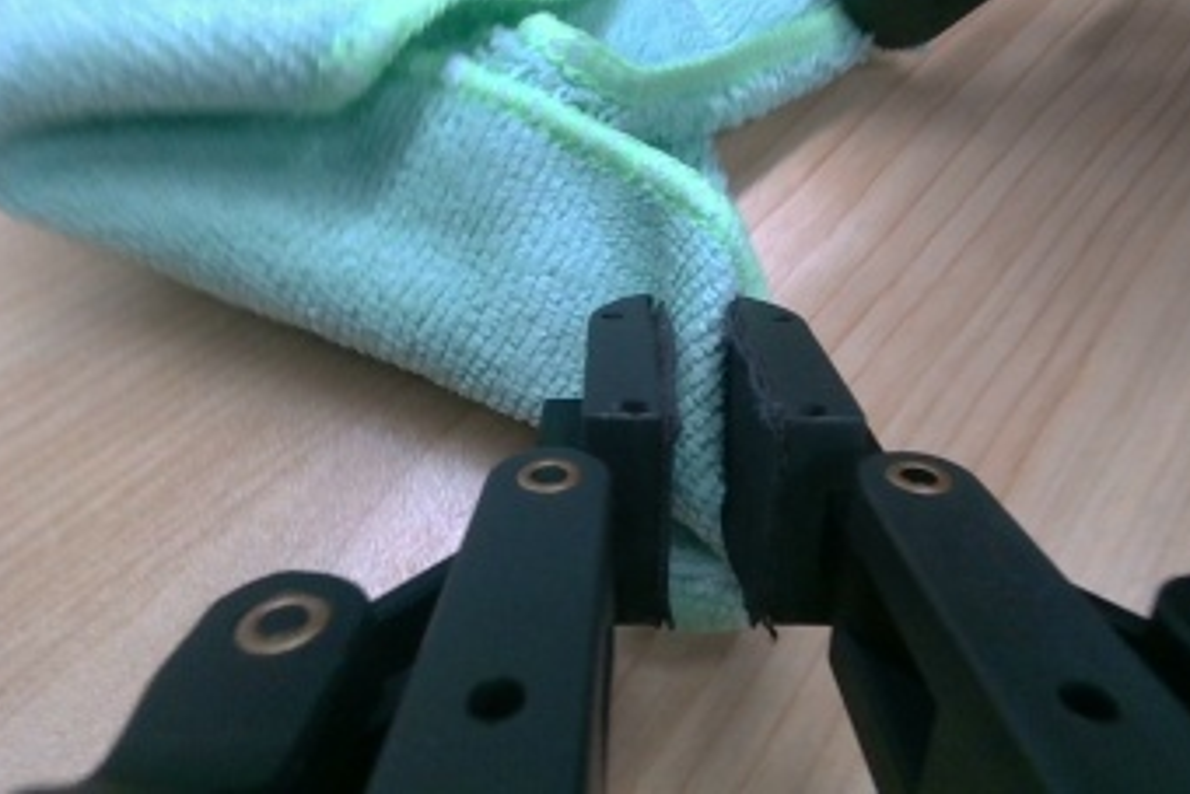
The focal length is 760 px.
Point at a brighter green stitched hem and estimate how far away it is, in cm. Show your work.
Location: (638, 162)
Endpoints: (493, 71), (758, 259)
Span in the image = √((758 - 493)² + (259 - 71)²) = 325 px
Real span ≈ 5.0 cm
Depth = focal length · real span / span in the image = 760 · 5.0 / 325 = 11.7 cm
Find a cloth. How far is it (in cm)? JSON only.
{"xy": [386, 138], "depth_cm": 10.9}
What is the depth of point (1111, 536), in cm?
12.6
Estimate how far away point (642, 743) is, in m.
0.10
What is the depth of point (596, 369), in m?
0.09
